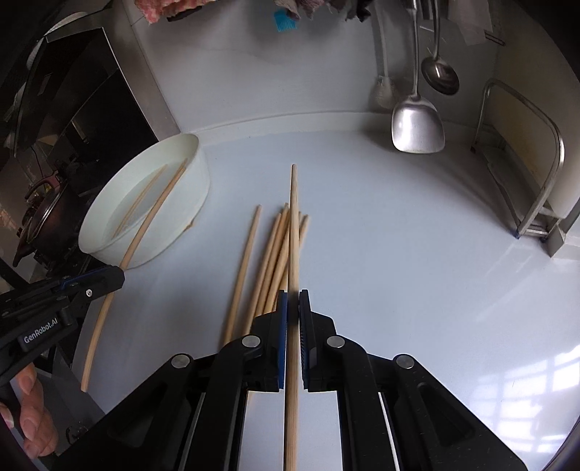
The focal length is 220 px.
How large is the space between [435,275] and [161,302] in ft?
1.07

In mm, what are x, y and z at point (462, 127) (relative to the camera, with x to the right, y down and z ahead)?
(328, -231, 287)

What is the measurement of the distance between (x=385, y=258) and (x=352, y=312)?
6.9cm

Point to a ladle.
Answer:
(440, 76)

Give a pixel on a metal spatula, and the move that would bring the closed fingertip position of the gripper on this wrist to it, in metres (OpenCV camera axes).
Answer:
(416,126), offset (0.193, -0.223, 0.139)

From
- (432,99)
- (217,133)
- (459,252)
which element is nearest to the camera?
(459,252)

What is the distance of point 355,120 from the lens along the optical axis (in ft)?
1.19

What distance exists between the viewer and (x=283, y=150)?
0.38 m

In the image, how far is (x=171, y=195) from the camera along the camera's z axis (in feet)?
0.81

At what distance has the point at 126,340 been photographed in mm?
223

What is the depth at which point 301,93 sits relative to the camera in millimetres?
351

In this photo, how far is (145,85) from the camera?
316mm

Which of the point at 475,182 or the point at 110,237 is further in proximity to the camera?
the point at 110,237

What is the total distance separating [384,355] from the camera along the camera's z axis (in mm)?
169

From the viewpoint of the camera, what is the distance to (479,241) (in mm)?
202

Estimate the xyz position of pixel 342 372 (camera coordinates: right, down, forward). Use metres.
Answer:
(0.016, 0.040, 0.062)

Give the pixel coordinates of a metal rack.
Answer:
(533, 188)

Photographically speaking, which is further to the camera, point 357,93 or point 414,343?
point 357,93

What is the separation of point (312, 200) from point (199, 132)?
0.37 metres

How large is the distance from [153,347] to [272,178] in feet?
0.97
